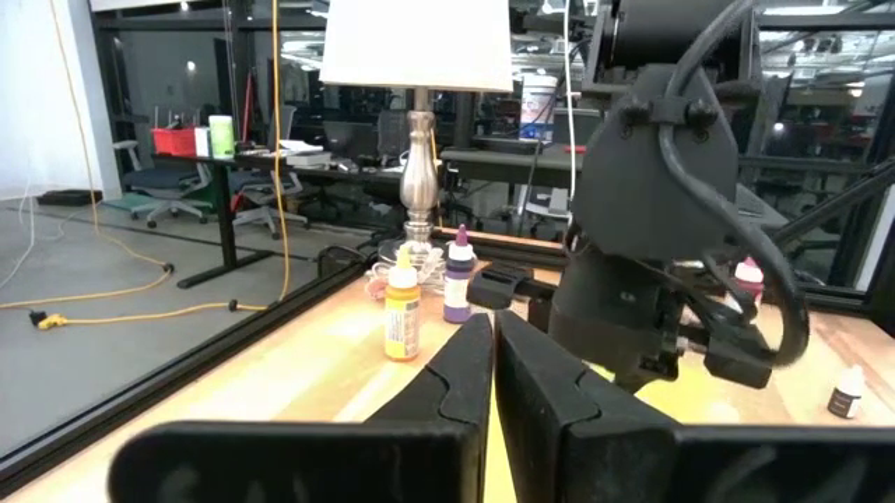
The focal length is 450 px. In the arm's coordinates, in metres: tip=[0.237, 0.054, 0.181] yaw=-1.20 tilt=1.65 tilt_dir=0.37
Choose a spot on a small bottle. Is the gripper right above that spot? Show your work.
Small bottle: at (462, 257)
Spot straight below the gripper: below the image
Error right in the image: about 0.008 m
Error up in the image: about 0.416 m
Image right, in the arm's axes = (cos(yaw), sin(yaw)) = (cos(-1.20), sin(-1.20)) = (0.362, -0.932)
Image up, in the arm's axes = (-sin(yaw), cos(yaw)) = (0.932, 0.362)
Move = error right * image right + error up * image up = 0.008 * (0.362, -0.932) + 0.416 * (0.932, 0.362) = (0.391, 0.143) m
New position = tip + move = (0.237, 0.054) + (0.391, 0.143) = (0.628, 0.197) m
Distance to move = sqrt(0.391^2 + 0.143^2) = 0.416 m
Lined up (within 0.02 m)? 0.416 >= 0.02, so no
